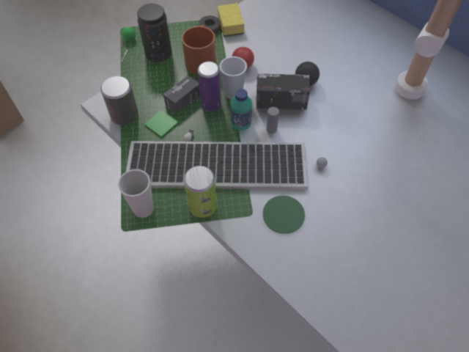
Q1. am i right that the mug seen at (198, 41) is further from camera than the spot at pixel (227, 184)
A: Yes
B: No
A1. A

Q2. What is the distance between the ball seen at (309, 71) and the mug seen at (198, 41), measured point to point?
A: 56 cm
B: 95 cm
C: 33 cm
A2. C

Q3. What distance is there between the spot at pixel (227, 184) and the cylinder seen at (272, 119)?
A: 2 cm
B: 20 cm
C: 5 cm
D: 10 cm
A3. B

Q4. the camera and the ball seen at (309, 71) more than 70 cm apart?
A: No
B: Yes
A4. B

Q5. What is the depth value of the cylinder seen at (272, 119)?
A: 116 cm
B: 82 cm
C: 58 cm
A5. A

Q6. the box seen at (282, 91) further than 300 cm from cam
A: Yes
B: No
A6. B

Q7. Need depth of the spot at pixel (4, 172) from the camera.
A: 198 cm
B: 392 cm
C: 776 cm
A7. A

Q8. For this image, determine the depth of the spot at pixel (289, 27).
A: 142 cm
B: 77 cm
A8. A

